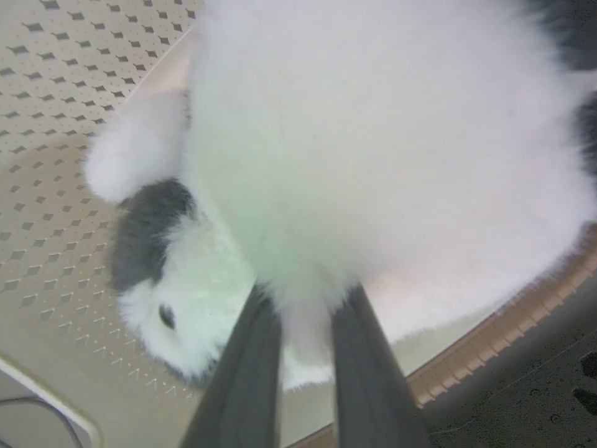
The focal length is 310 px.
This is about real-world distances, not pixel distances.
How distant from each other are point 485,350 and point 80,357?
0.215 m

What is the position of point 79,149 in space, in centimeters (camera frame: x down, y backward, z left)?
(-5.6, -22.9, 16.4)

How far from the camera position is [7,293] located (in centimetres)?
16.6

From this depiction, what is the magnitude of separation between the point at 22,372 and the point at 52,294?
44 mm

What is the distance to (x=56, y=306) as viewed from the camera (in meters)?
0.184

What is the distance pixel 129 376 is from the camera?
0.193 metres

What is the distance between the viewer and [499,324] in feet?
0.392

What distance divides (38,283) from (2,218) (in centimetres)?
4.3

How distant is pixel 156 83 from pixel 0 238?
141 mm

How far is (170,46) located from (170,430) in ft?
0.814

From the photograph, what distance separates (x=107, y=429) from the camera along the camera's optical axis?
0.544 ft

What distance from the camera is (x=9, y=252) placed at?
0.174 metres

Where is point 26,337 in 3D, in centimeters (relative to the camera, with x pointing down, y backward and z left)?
(6.1, -16.6, 14.7)

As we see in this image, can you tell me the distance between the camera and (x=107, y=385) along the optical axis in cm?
18.2

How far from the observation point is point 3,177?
7.05 inches

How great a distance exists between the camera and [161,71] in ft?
0.736

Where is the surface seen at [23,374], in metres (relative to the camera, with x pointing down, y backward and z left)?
(0.078, -0.157, 0.142)

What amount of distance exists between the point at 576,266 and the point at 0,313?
270 millimetres
